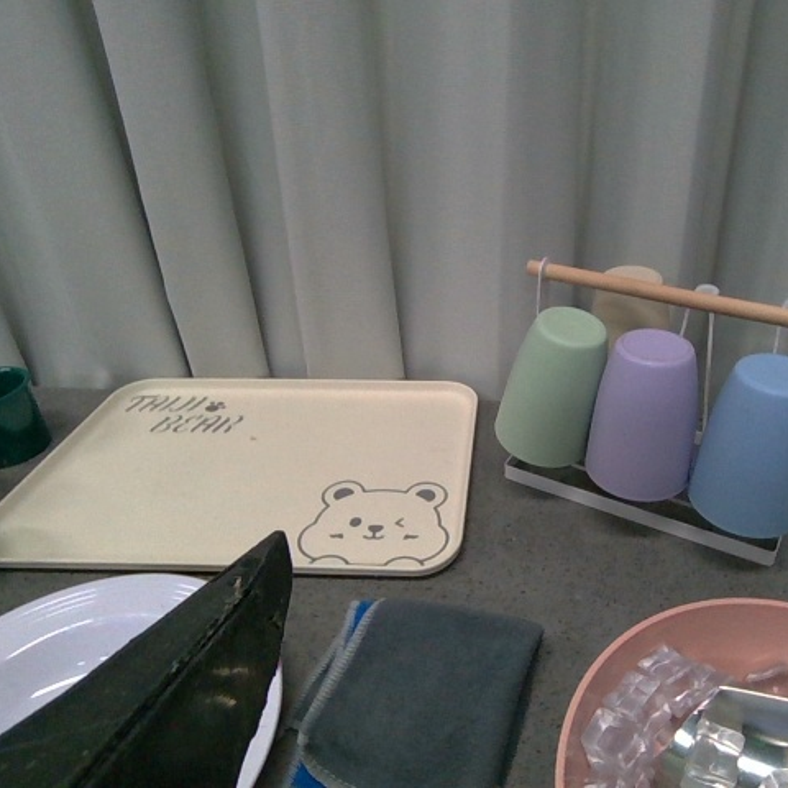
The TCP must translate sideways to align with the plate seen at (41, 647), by 288 millimetres left.
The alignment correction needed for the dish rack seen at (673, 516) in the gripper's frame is 129 millimetres right and 256 millimetres down.
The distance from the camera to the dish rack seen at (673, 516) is 499 millimetres.
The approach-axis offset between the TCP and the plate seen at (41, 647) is 194 millimetres.
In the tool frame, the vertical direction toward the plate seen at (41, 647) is down.
